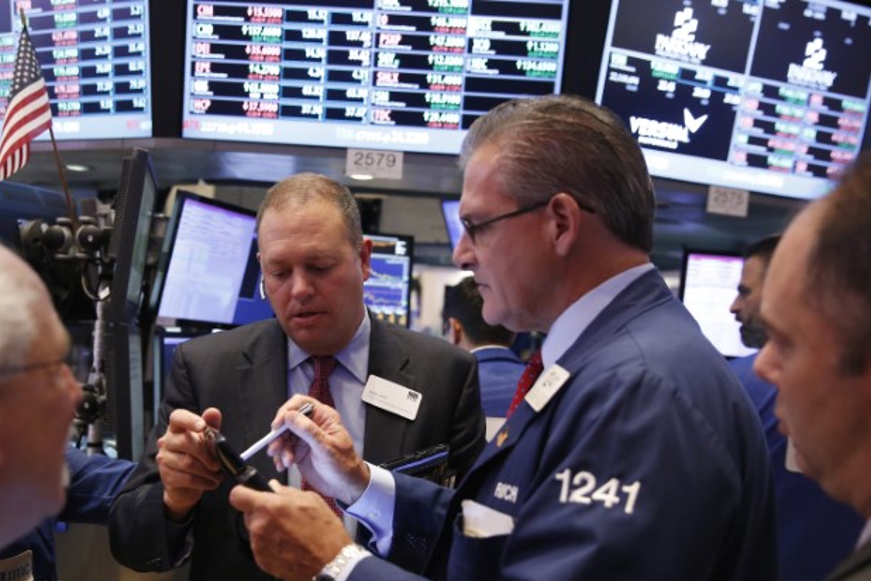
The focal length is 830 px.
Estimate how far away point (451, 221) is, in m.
4.289
